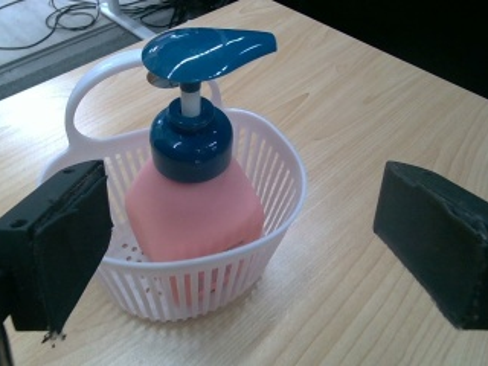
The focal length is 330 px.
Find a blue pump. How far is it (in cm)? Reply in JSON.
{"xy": [209, 52], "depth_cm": 11.5}
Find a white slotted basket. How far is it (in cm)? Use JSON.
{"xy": [205, 260], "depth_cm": 14.8}
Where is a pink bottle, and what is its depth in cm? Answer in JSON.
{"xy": [194, 214], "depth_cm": 15.7}
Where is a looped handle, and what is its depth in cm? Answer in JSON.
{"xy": [84, 89], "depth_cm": 16.3}
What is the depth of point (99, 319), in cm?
22.0
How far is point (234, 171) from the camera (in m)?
0.163
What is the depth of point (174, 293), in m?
0.179
